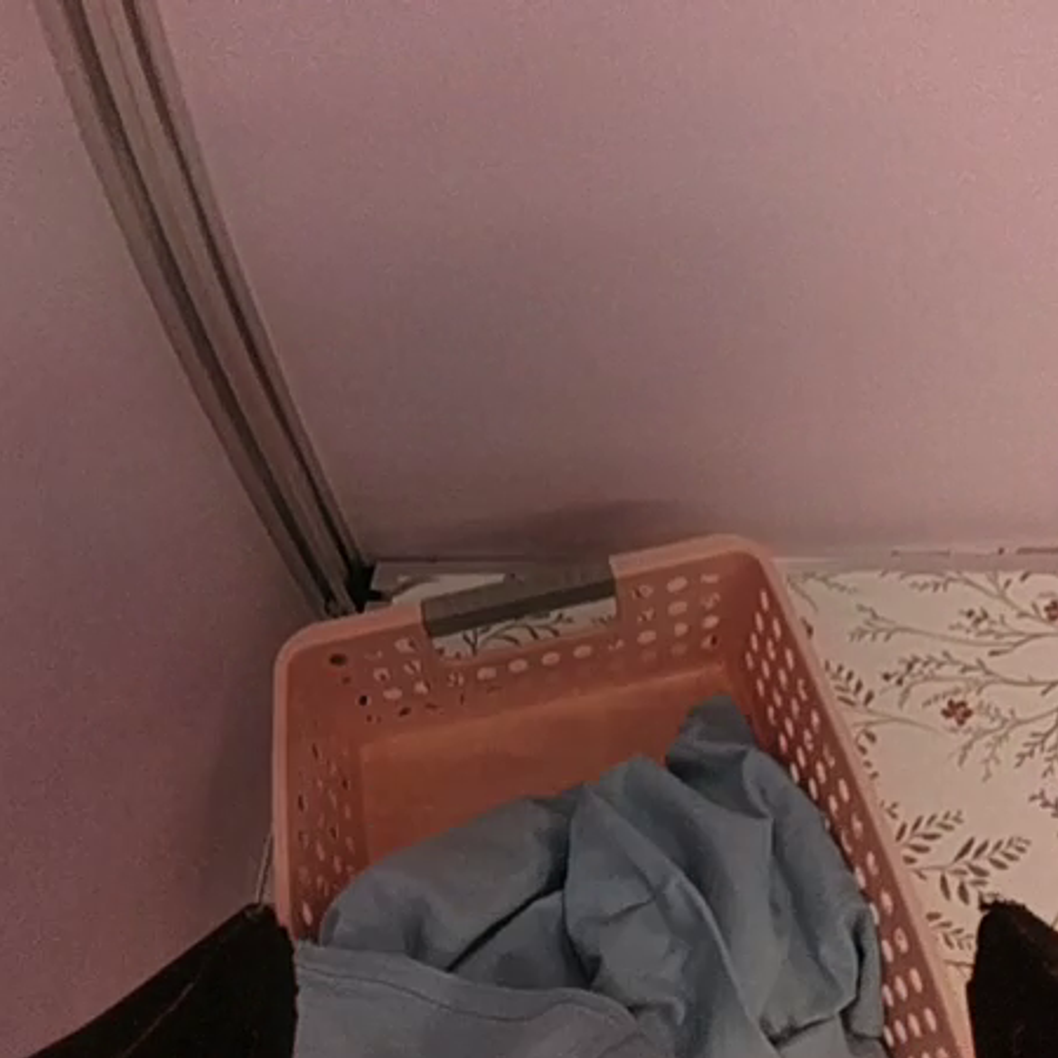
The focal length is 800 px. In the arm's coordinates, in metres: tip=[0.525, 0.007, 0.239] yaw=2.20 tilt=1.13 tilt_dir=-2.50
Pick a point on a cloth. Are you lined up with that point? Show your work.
Cloth: at (680, 894)
Going straight down, the gripper lands at: (652, 1042)
Gap right in the picture ≈ 0.009 m
Gap up in the picture ≈ 0.054 m
Picture right, in the arm's axes = (cos(yaw), sin(yaw)) = (cos(2.20), sin(2.20)) = (-0.589, 0.808)
Picture up, in the arm's axes = (-sin(yaw), cos(yaw)) = (-0.808, -0.589)
Move = gap right × picture right + gap up × picture up = 0.009 × (-0.589, 0.808) + 0.054 × (-0.808, -0.589) = (-0.049, -0.025) m
Goal = tip + move = (0.525, 0.007) + (-0.049, -0.025) = (0.476, -0.018) m
Length of the move = √((-0.049)² + (-0.025)²) = 0.055 m
Lined up (within 0.02 m)? 0.055 ≥ 0.02, so no
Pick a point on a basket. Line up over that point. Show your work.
Basket: at (405, 739)
Going straight down, the gripper lands at: (652, 1042)
Gap right in the picture ≈ -0.116 m
Gap up in the picture ≈ 0.144 m
Picture right, in the arm's axes = (cos(yaw), sin(yaw)) = (cos(2.20), sin(2.20)) = (-0.589, 0.808)
Picture up, in the arm's axes = (-sin(yaw), cos(yaw)) = (-0.808, -0.589)
Move = gap right × picture right + gap up × picture up = -0.116 × (-0.589, 0.808) + 0.144 × (-0.808, -0.589) = (-0.048, -0.179) m
Goal = tip + move = (0.525, 0.007) + (-0.048, -0.179) = (0.477, -0.172) m
Length of the move = √((-0.048)² + (-0.179)²) = 0.185 m
Lined up already (within 0.02 m)? 0.185 ≥ 0.02, so no
